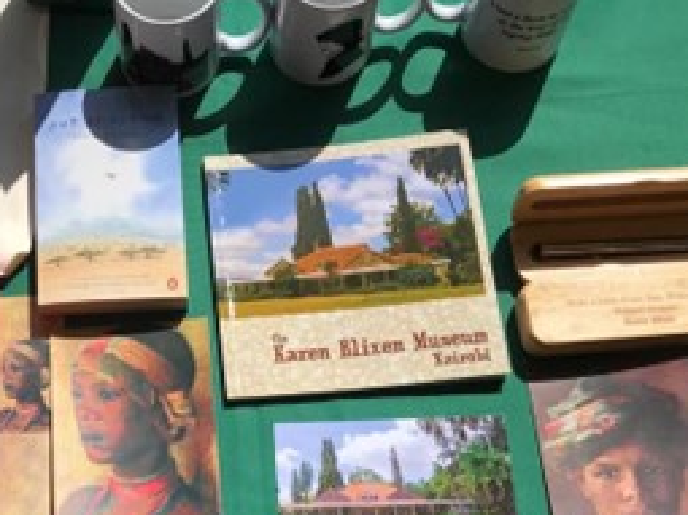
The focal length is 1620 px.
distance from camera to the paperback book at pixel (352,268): 1145 mm.
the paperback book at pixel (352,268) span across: 196 mm.
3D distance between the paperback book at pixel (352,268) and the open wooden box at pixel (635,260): 195 mm.
